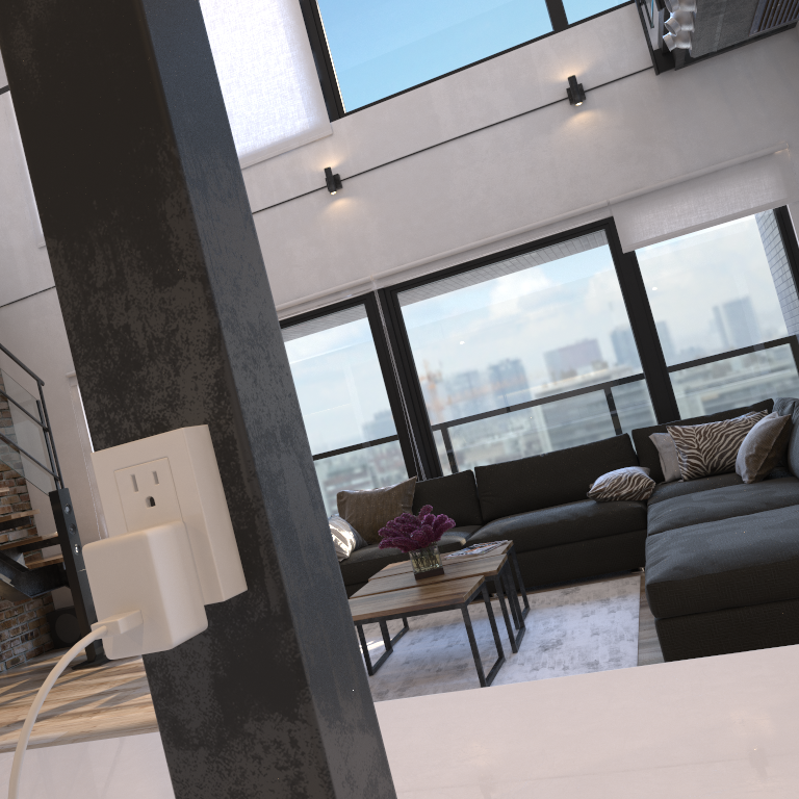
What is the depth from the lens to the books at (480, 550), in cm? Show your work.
Edge pixels: (444, 557), (509, 541)
Physical size across the view ≈ 32.5 cm
Size in the image = √((509 − 444)² + (557 − 541)²) = 67 px
Focal length ≈ 920 px
Distance = focal length × physical size / size in the image = 920 × 32.5 / 67 = 446.3 cm
